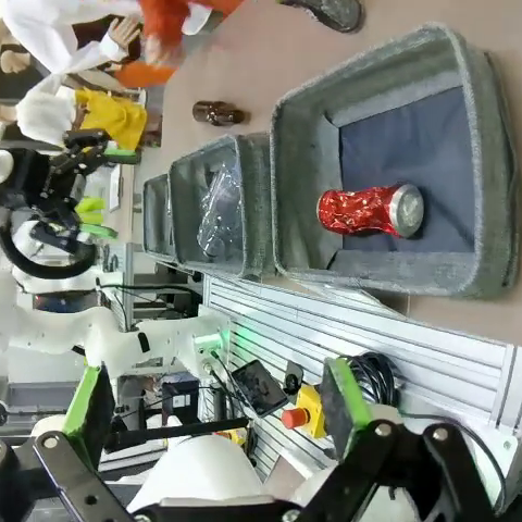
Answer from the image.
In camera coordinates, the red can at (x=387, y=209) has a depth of 0.36 m.
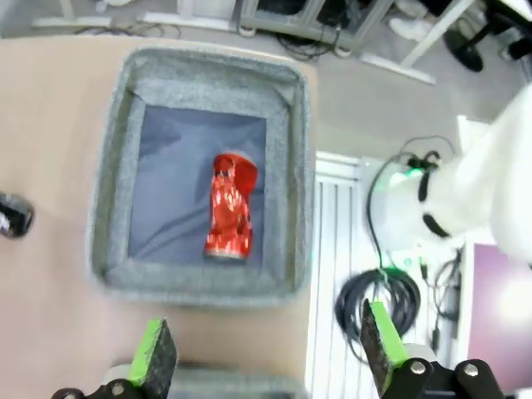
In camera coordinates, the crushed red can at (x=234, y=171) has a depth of 0.39 m.
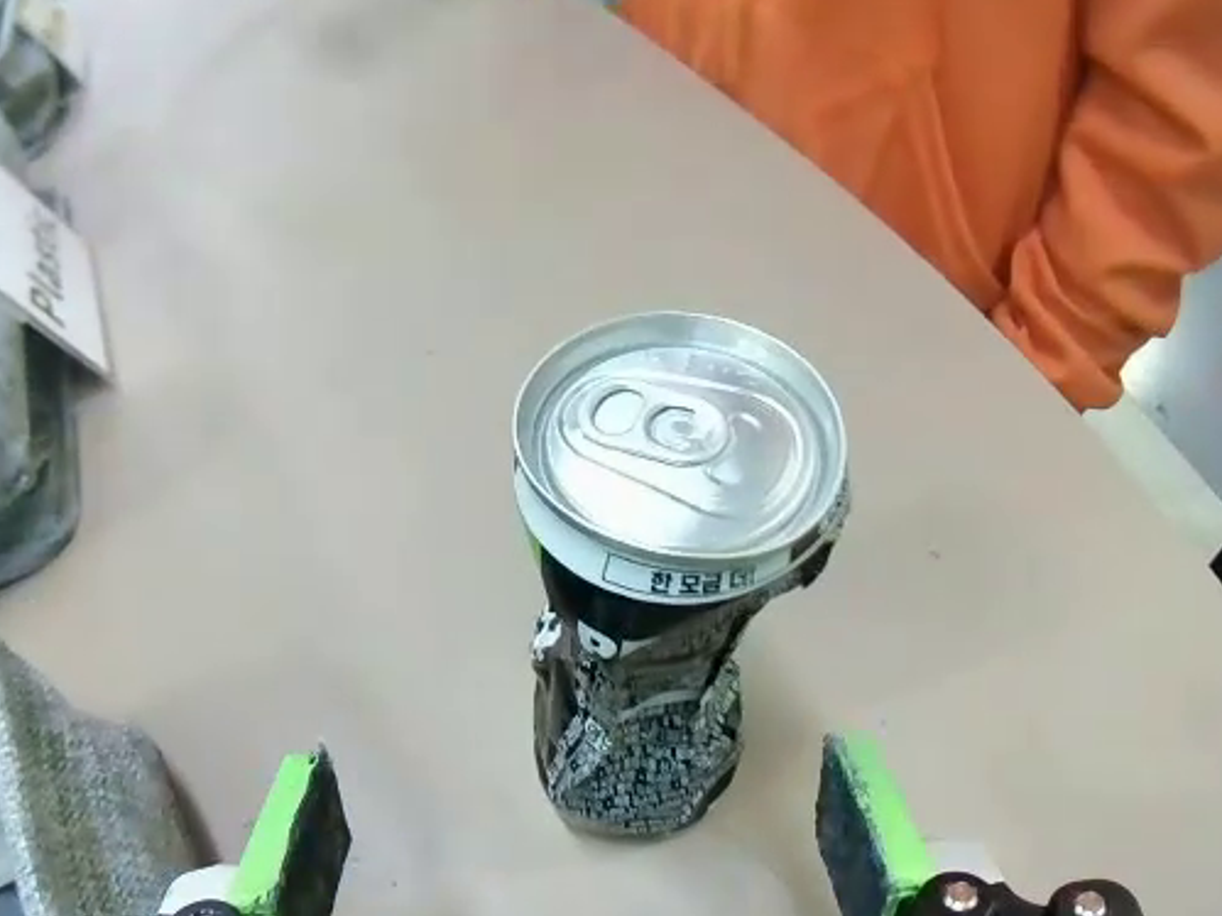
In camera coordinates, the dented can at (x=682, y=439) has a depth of 0.14 m.
